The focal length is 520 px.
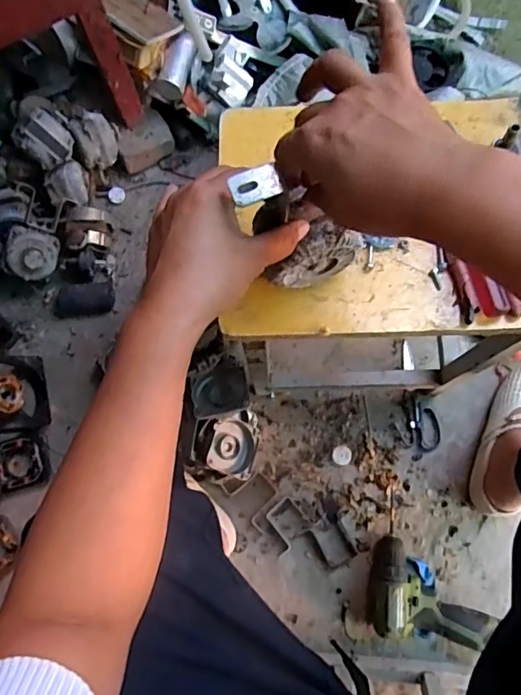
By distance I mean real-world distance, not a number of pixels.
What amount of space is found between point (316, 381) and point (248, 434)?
0.134 metres

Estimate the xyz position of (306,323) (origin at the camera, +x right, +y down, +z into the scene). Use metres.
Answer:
(0.041, -0.021, 0.464)

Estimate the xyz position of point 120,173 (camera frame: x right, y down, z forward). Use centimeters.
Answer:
(-26.1, -32.5, 97.2)

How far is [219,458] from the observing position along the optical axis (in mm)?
776

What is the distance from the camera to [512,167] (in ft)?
0.810

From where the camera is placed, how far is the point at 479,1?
3.746 ft

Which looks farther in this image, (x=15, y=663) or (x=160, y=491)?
(x=160, y=491)

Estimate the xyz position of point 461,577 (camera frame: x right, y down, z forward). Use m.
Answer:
(0.314, 0.358, 0.813)

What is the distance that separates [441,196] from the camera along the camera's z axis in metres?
0.257

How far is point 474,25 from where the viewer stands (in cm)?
109.0

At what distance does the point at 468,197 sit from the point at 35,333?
83.0cm

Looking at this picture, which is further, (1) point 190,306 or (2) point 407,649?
(2) point 407,649

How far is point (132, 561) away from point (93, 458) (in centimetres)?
6.8

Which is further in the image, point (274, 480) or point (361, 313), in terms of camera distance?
point (274, 480)

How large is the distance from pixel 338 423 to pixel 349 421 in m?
0.017

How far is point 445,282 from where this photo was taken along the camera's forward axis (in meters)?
0.470

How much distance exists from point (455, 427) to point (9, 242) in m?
0.805

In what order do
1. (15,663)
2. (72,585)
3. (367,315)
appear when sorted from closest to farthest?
(15,663), (72,585), (367,315)

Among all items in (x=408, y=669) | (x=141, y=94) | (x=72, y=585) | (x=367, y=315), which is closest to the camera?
(x=72, y=585)

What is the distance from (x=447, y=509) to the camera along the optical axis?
835 mm

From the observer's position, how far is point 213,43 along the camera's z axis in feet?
3.016

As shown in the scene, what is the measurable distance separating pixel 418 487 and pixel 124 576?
0.635 m

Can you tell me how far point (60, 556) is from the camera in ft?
0.979
